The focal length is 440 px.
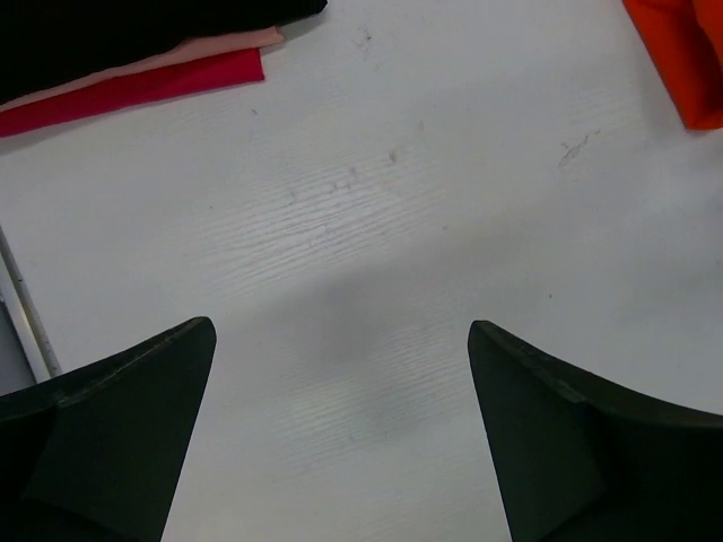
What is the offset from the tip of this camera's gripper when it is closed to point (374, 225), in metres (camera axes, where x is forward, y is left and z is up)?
(0.166, -0.018, 0.054)

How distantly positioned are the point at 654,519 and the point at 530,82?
31.6cm

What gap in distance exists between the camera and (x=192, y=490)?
12.64 inches

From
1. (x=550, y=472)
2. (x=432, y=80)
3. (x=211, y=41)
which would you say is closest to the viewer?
(x=550, y=472)

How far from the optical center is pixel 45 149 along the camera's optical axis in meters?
0.305

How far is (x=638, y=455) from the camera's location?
0.062 m

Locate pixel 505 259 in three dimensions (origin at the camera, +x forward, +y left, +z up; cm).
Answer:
(32.0, -10.8, 1.4)

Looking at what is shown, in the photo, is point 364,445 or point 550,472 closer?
point 550,472

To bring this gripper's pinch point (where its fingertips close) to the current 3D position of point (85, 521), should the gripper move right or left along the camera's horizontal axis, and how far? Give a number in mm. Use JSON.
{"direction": "left", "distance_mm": 45}

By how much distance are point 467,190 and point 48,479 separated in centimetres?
29.4

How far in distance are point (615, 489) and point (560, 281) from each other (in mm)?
278

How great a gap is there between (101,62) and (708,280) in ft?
1.430

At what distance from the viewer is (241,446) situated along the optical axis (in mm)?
320

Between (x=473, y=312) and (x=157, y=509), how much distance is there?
0.832 ft

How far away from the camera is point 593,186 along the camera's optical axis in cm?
31.9

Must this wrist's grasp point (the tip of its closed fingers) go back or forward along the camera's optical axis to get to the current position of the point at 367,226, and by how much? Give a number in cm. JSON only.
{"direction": "forward", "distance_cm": 16.6}

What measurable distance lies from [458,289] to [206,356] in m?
0.215

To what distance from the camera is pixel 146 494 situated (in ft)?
0.336

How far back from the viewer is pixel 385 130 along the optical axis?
0.312m

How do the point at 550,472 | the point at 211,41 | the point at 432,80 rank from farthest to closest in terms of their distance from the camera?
the point at 432,80 → the point at 211,41 → the point at 550,472

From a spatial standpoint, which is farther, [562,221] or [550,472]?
[562,221]

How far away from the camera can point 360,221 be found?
31.5cm

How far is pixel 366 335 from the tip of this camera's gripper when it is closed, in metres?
0.172

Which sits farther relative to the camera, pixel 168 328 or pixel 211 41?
pixel 168 328

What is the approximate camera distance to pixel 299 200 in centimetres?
31.3

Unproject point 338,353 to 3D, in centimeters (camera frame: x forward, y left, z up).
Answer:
(31.9, 1.3, -5.5)

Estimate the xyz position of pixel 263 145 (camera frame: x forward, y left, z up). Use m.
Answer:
(0.310, 0.066, 0.093)
